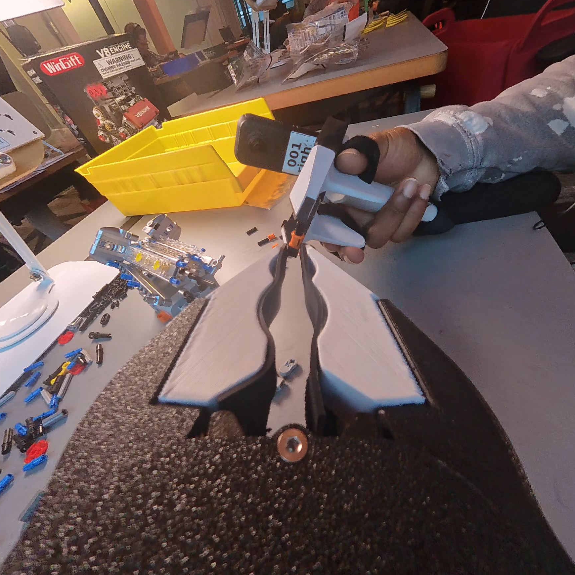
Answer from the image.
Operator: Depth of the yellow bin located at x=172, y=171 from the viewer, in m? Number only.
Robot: 0.399
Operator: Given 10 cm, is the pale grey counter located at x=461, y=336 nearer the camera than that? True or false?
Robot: false
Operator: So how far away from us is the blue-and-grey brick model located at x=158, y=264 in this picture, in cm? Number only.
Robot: 24.8
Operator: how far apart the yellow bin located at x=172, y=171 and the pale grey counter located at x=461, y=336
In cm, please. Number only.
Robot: 42.0
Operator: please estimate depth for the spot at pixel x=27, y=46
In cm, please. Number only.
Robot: 51.9
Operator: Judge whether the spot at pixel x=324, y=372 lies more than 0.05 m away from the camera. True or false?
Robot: true
